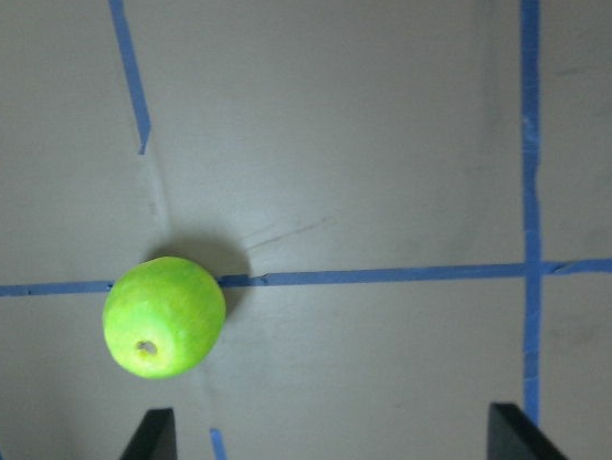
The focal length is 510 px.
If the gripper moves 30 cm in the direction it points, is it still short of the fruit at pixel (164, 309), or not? nope
